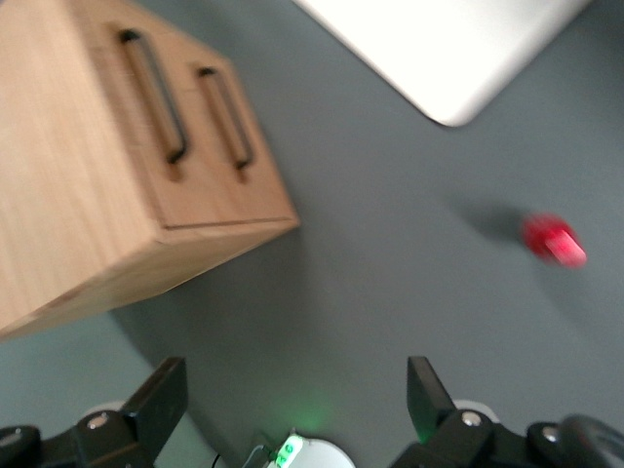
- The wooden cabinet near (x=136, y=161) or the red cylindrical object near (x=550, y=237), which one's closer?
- The wooden cabinet
